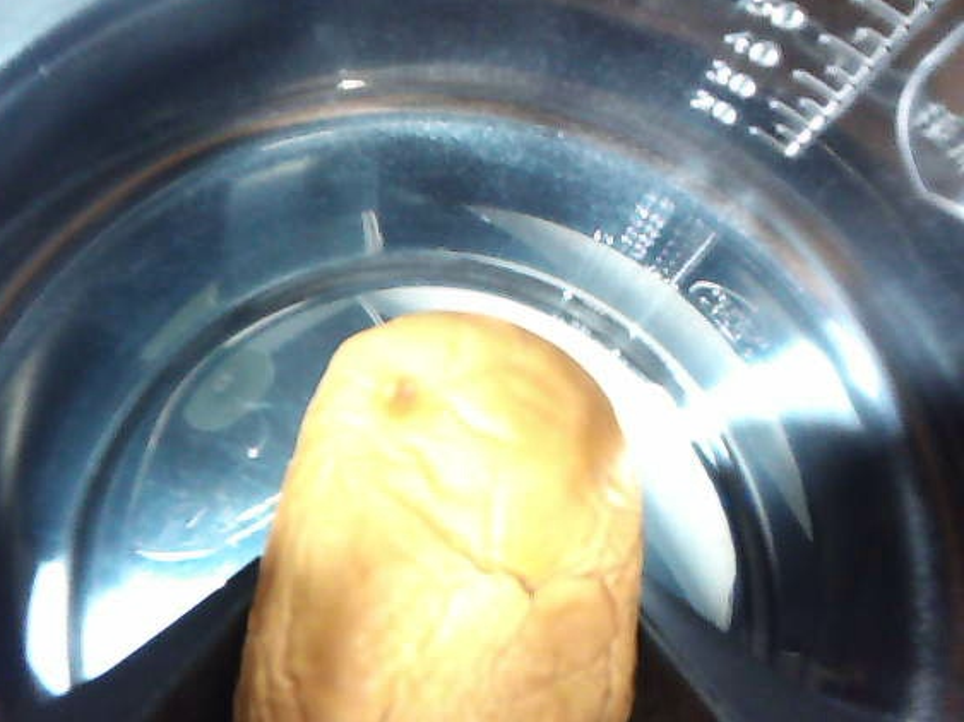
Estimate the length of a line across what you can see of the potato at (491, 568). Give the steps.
Real size ≈ 4.4 cm
Endpoints: (264, 554), (640, 578)
Apparent size = √((640 - 264)² + (578 - 554)²) = 377 px
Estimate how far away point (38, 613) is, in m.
0.14
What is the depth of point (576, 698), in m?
0.08
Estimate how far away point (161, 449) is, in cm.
15.0
